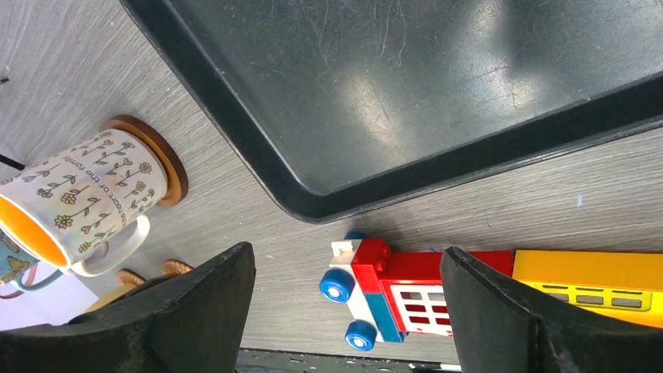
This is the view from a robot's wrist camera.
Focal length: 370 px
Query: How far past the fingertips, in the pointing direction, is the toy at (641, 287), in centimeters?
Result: 1.6 centimeters.
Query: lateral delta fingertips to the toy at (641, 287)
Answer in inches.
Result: 6.6 inches to the right.
